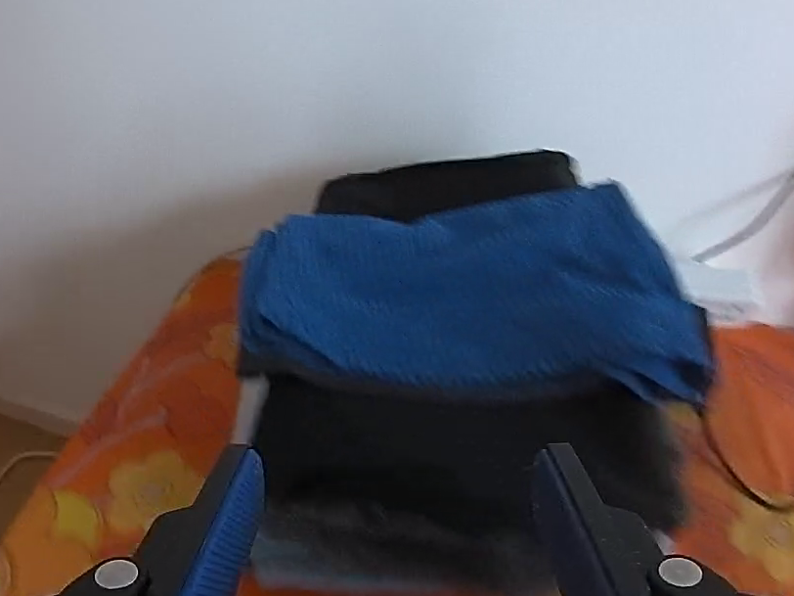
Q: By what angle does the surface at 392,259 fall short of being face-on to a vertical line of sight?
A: About 12°
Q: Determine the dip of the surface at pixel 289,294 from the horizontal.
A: About 22°
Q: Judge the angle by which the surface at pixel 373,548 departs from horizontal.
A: About 80°
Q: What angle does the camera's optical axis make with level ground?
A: About 33°
